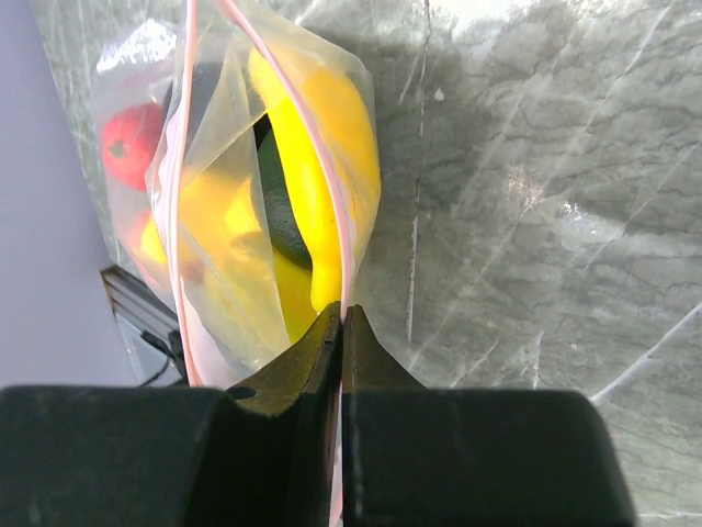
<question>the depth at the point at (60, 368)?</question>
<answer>The estimated depth of the point at (60, 368) from the camera is 63.8cm.</answer>
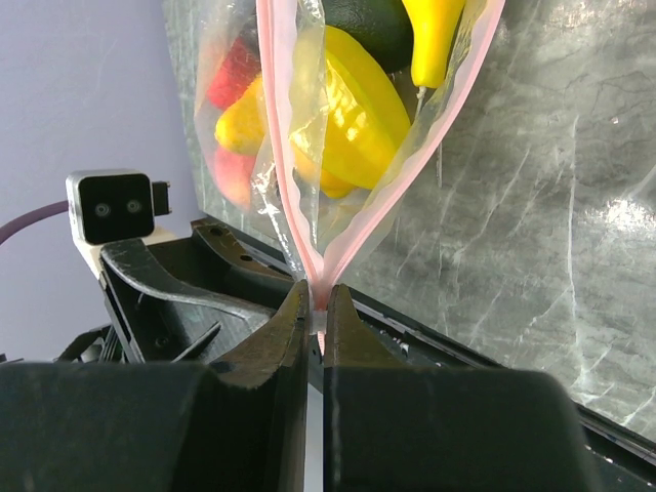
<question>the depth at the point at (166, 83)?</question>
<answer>The estimated depth of the point at (166, 83) from the camera is 62.6cm.</answer>
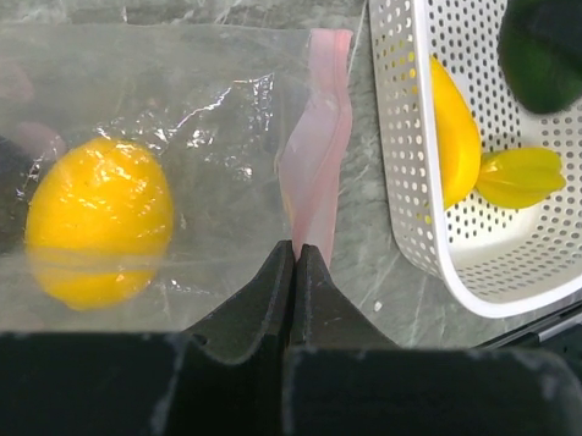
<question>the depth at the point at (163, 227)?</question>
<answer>The estimated depth of the point at (163, 227) from the camera is 26.7cm.</answer>
